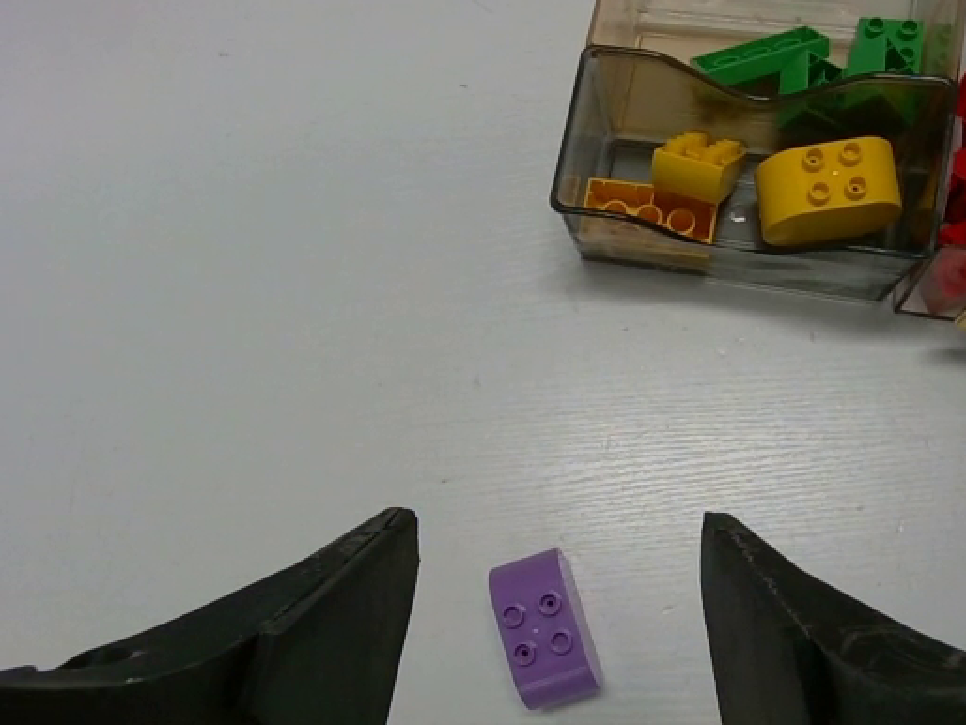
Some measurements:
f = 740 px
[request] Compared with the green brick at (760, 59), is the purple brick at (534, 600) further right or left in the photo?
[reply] left
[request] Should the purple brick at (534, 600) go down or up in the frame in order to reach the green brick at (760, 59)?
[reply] up
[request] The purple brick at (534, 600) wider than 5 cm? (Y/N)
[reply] N
